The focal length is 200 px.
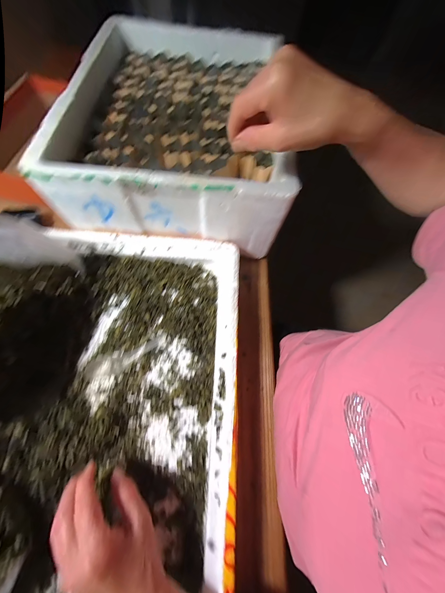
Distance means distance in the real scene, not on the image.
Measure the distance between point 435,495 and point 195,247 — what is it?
0.364 m

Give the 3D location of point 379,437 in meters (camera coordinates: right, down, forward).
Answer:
(0.122, 0.110, 0.157)

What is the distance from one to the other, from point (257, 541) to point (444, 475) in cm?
27.1

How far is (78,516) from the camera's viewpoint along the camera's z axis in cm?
18.7

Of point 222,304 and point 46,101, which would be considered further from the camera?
point 46,101

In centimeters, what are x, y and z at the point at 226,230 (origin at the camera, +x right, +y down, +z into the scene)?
(0.7, -11.2, 33.9)

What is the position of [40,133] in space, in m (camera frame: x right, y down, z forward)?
(-0.258, -0.232, 0.286)

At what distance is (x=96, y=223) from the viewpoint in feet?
1.117

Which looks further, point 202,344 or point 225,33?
point 225,33

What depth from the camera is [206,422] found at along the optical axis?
28.7 cm

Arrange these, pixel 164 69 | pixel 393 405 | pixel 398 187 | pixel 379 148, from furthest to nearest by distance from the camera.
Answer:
1. pixel 164 69
2. pixel 398 187
3. pixel 379 148
4. pixel 393 405

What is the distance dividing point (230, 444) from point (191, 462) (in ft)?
0.210

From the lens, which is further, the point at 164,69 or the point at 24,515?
the point at 164,69

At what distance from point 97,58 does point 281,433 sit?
71.8 centimetres

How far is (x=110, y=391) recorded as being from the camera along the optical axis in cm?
29.2

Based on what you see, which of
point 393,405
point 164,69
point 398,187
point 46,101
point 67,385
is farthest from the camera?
point 46,101

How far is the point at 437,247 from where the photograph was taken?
8.45 inches

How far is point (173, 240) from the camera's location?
1.171 ft

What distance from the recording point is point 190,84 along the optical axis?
409 mm

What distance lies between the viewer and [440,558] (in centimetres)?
10.7

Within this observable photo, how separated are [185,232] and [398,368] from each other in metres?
0.331

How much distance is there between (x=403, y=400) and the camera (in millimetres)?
155

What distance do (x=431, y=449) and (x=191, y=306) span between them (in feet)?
0.981
